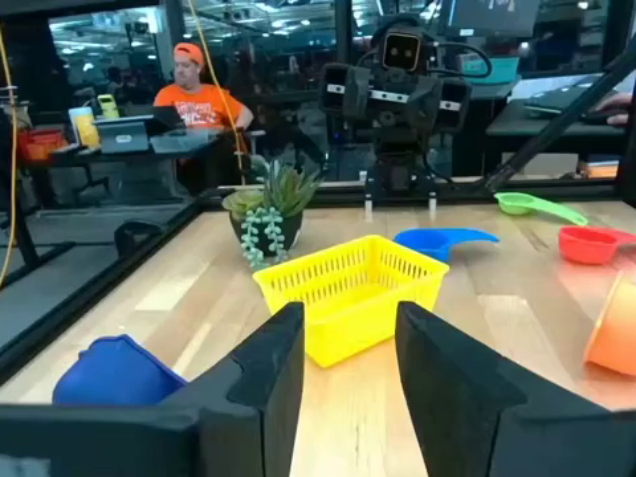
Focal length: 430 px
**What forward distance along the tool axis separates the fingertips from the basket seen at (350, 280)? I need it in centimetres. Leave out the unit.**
33.2

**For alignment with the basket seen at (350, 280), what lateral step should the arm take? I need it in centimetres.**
right 3.4

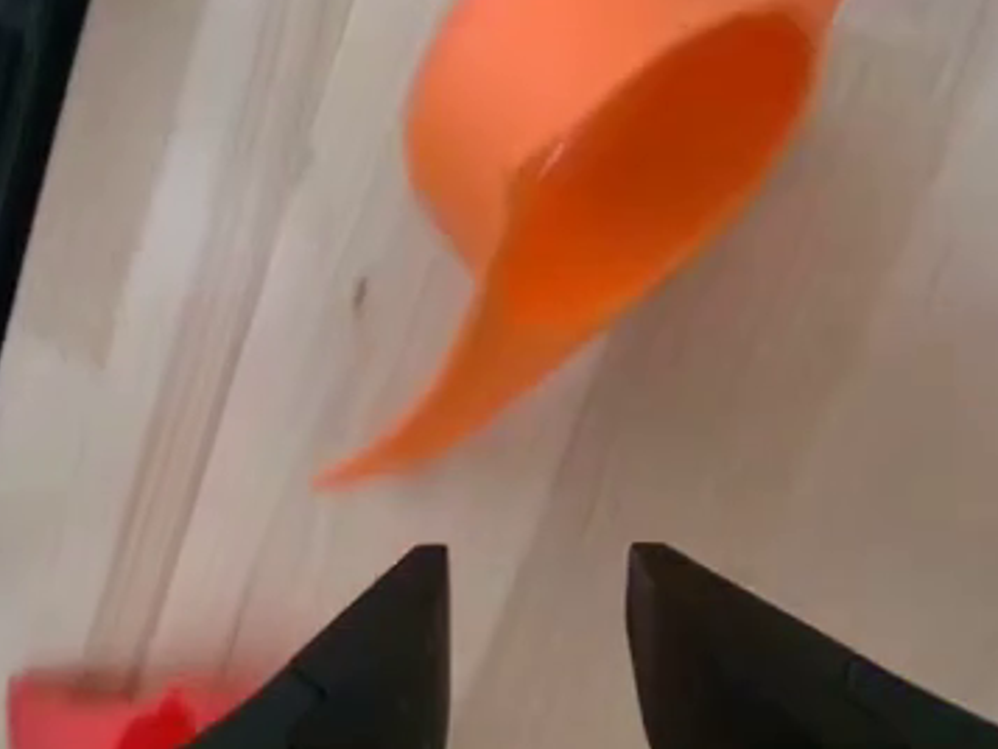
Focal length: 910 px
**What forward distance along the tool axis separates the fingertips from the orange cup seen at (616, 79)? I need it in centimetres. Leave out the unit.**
4.4

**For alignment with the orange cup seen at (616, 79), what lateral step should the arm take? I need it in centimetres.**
right 1.1

